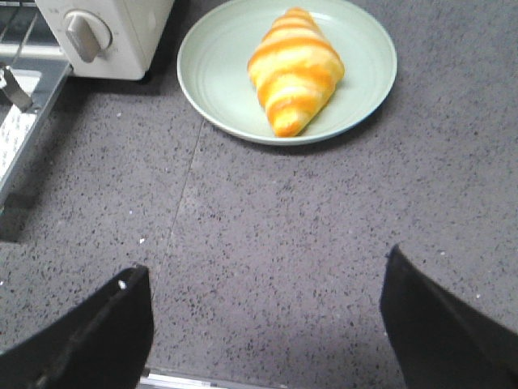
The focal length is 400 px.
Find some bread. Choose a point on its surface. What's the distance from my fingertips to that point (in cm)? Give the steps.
Where the fingertips would meet: pixel (266, 294), depth ~ 11.7 cm
Bread: pixel (295, 68), depth ~ 32.6 cm
Forward = object depth - fingertip depth = 32.6 - 11.7 = 20.9 cm
Right of the fingertips ~ 2.9 cm
Down from the fingertips ~ -12.7 cm
Total distance = sqrt(forward**2 + right**2 + down**2) = sqrt(20.9**2 + 2.9**2 + (-12.7)**2) = 24.6 cm
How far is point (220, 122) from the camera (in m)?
0.329
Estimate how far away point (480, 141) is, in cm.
33.5
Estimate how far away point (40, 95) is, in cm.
33.2
